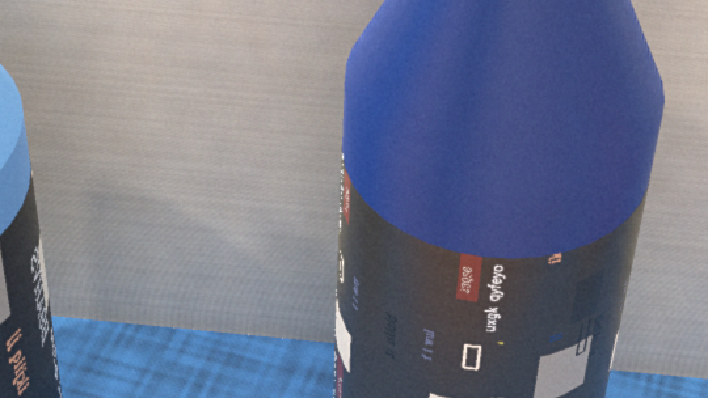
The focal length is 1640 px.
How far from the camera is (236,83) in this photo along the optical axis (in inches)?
13.51

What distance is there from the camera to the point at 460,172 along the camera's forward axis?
0.883 feet

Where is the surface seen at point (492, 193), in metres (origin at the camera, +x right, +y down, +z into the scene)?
(0.023, -0.001, 0.270)

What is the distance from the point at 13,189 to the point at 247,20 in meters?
0.06

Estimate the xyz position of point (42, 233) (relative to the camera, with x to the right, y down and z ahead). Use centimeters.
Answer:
(-7.2, 0.8, 37.9)

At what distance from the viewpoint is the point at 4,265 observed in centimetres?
30.5

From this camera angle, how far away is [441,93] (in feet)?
0.88

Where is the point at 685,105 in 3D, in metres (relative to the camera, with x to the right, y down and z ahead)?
(0.068, -0.019, 0.335)

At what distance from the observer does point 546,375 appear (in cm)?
30.3

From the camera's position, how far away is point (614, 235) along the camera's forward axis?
28.7cm

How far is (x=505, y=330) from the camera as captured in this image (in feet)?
0.96

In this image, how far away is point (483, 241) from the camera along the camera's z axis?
277mm

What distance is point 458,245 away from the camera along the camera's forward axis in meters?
0.28
